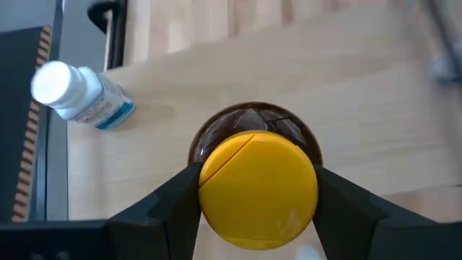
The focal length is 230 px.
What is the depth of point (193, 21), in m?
0.45
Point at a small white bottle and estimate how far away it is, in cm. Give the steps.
Pixel: (87, 100)
Endpoints: (68, 120), (94, 72)
Apparent size = √((94 - 68)² + (120 - 72)²) = 55 px
Physical size ≈ 5.2 cm
Distance = focal length × physical size / apparent size = 230 × 5.2 / 55 = 21.7 cm
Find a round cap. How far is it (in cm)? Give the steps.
Pixel: (258, 183)
Endpoints: (199, 190), (317, 190)
Apparent size = 317 - 199 = 118 px
Physical size ≈ 4.3 cm
Distance = focal length × physical size / apparent size = 230 × 4.3 / 118 = 8.4 cm
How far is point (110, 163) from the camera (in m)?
0.26
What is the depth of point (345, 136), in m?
0.22
